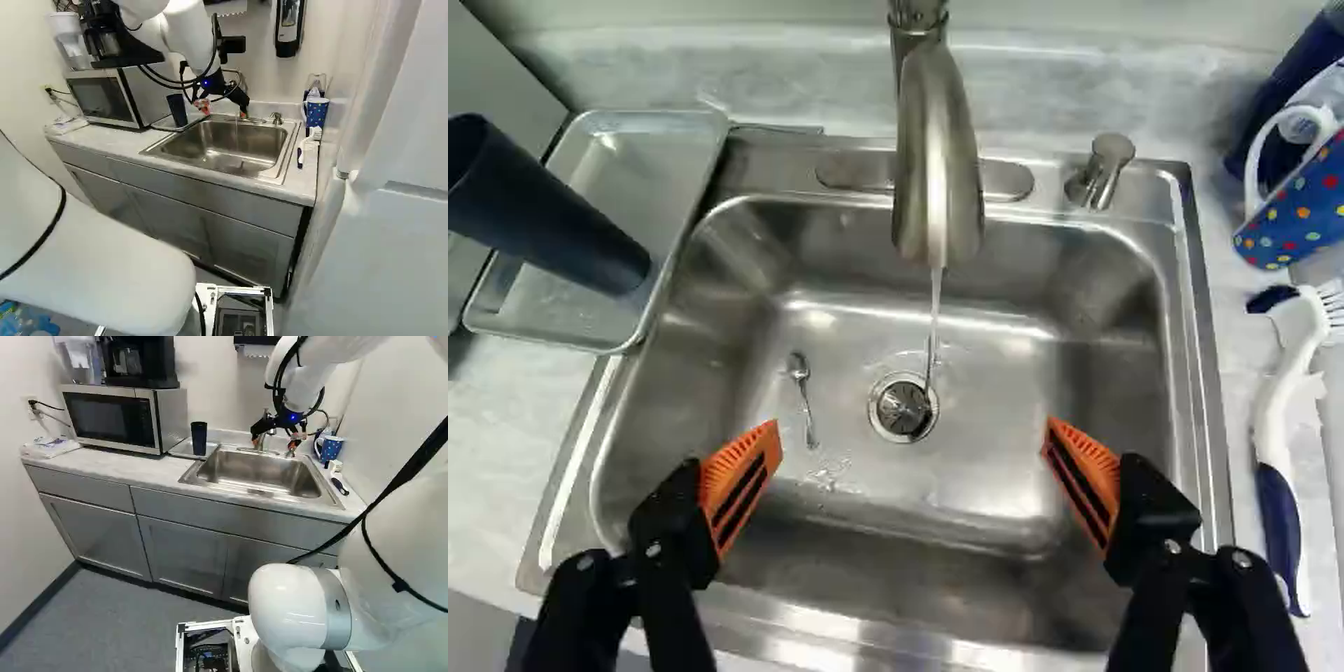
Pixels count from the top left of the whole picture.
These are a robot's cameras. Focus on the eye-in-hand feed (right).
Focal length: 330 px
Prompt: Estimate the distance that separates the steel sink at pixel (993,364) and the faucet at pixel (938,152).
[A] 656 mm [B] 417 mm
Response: B

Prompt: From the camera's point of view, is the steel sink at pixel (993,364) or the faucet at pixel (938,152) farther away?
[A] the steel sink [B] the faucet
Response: A

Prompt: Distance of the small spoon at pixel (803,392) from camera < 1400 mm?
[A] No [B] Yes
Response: B

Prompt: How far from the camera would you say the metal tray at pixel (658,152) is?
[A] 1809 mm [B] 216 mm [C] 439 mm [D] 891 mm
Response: C

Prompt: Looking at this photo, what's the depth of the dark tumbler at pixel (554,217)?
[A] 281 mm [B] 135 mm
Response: A

